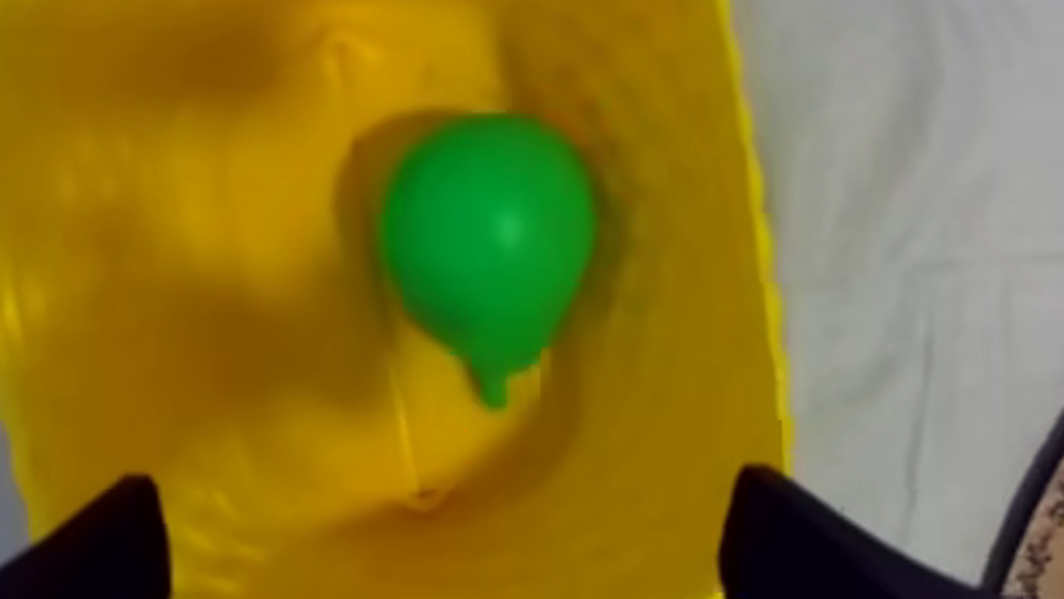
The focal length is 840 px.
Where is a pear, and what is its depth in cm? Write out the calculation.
Location: (490, 229)
Endpoints: (420, 324), (561, 136)
Size in the image = sqrt((561 - 420)**2 + (324 - 136)**2) = 235 px
Actual size ~ 7.1 cm
Depth = focal length * actual size / size in the image = 840 * 7.1 / 235 = 25.4 cm
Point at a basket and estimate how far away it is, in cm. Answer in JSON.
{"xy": [102, 261], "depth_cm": 23.3}
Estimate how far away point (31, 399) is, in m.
0.187
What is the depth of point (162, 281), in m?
0.261
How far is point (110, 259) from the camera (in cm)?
23.6
